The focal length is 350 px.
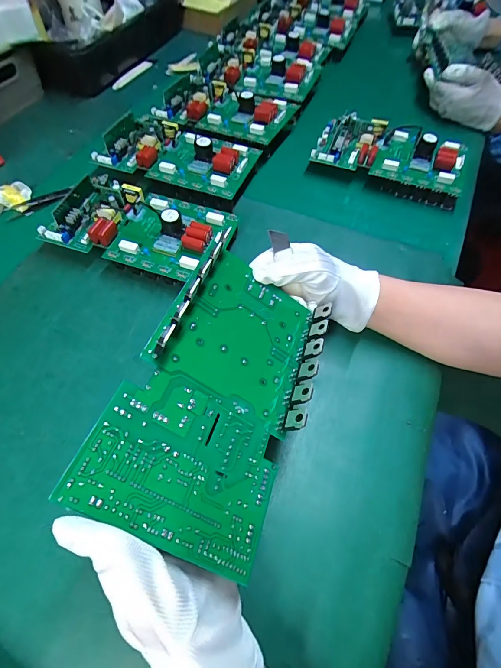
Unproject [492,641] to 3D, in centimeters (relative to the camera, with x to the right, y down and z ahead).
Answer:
(18.2, 23.1, 26.0)

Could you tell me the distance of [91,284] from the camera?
419 millimetres

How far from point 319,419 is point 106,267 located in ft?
1.027

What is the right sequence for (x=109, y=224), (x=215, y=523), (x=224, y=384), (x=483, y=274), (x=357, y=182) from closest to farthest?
(x=215, y=523) → (x=224, y=384) → (x=109, y=224) → (x=357, y=182) → (x=483, y=274)

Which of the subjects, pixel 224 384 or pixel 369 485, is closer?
pixel 224 384

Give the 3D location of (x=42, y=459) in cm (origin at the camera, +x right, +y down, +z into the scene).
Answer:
(-19.4, 11.7, 32.2)

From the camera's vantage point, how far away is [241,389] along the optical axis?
26.6cm

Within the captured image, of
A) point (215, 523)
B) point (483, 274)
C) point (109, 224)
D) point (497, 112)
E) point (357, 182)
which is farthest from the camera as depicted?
point (483, 274)

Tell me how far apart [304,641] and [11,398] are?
1.119 ft

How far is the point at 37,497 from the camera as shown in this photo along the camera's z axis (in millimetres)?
307

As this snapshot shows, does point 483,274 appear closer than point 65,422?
No

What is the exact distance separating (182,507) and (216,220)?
0.341 m

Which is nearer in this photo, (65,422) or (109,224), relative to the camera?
(65,422)

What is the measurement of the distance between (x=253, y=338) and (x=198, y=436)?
97mm

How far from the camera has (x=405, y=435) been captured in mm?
348

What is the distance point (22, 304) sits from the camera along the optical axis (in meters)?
0.412

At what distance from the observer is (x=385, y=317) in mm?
365

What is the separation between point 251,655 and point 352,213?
0.505 meters

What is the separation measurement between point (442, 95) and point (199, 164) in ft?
1.584

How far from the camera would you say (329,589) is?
0.927 feet

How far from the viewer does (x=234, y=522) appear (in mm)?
221

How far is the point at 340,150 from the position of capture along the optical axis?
0.529 m

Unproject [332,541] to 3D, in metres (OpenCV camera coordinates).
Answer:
(0.070, 0.178, 0.297)
